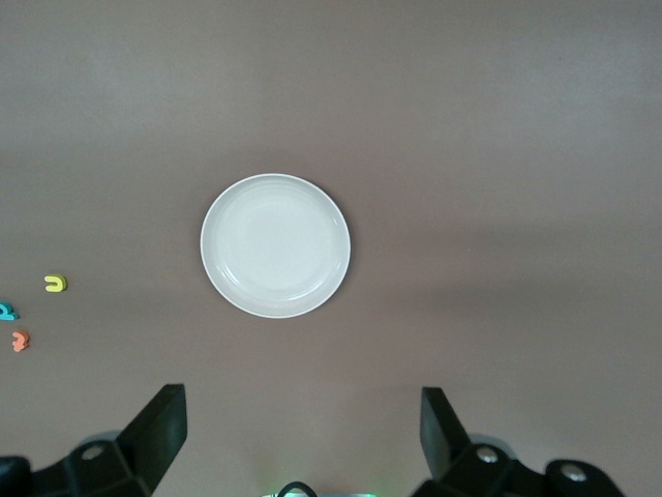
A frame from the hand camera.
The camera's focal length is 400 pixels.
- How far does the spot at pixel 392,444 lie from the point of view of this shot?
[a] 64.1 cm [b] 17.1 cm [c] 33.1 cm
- a
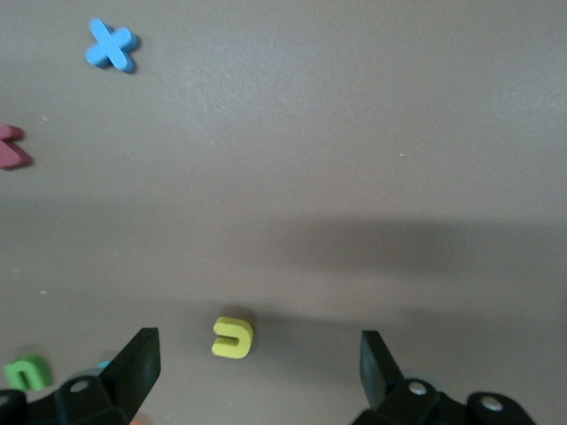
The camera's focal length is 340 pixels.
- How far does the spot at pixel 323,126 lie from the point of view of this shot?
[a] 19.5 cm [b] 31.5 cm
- a
